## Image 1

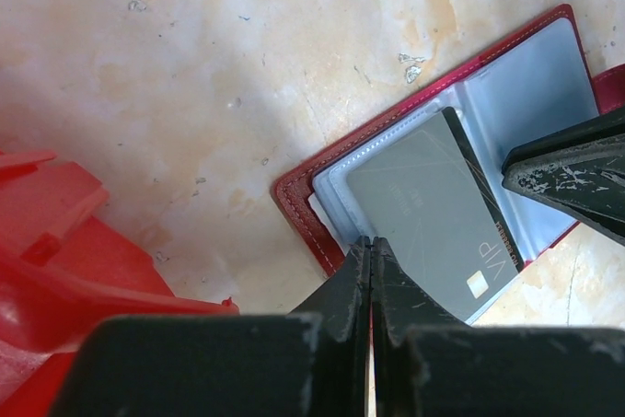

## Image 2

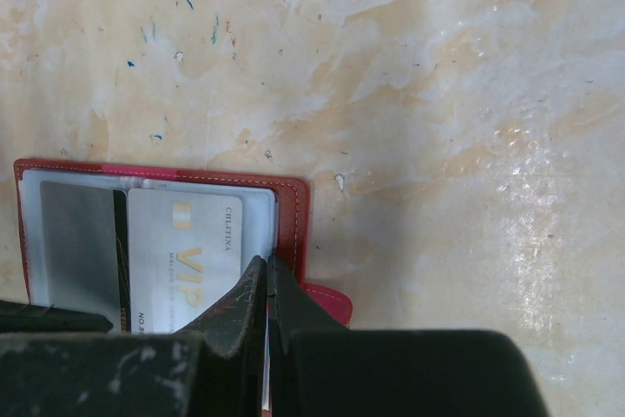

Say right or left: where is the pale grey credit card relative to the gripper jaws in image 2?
left
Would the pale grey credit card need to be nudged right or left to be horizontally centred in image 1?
left
